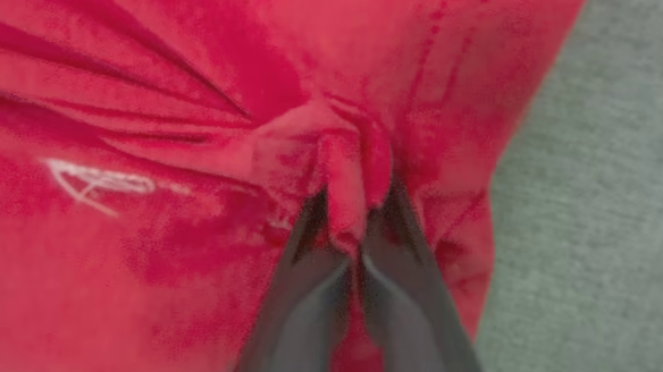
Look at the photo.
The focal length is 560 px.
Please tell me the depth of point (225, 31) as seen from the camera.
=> about 9.7 centimetres
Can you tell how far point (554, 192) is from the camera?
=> about 10.4 centimetres
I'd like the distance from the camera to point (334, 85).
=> about 9.6 centimetres
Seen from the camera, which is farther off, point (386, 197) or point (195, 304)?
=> point (195, 304)
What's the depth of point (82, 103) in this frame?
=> about 10.2 centimetres
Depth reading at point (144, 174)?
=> about 10.5 centimetres
